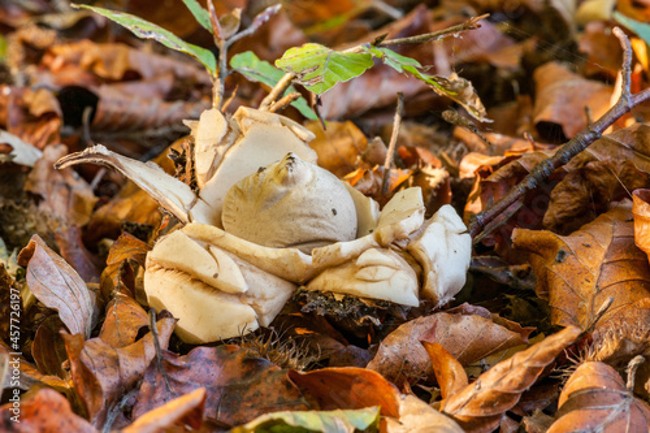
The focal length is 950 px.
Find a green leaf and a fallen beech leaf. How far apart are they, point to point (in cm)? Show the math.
Green leaf: at (157, 35), depth: about 24.4 cm
Fallen beech leaf: at (221, 384), depth: about 19.9 cm
Offset in the image plane: about 8.4 cm
Depth offset = 24.4 - 19.9 = 4.5 cm
Total distance = sqrt(offset in the image plane^2 + depth offset^2) = sqrt(8.4^2 + 4.5^2) = 9.5 cm
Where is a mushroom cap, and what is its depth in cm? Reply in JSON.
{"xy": [290, 207], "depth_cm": 21.4}
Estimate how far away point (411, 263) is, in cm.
21.4
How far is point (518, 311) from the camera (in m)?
0.229
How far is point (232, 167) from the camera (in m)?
0.229
